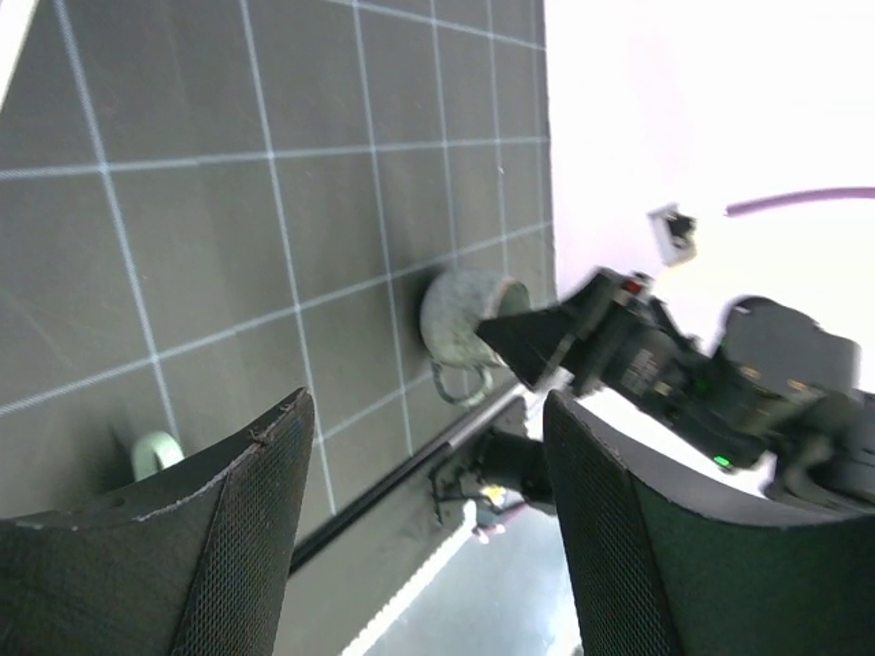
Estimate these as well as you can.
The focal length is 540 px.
Is the fingertip distance to the grey speckled mug shorter than 20 inches? True or false?
True

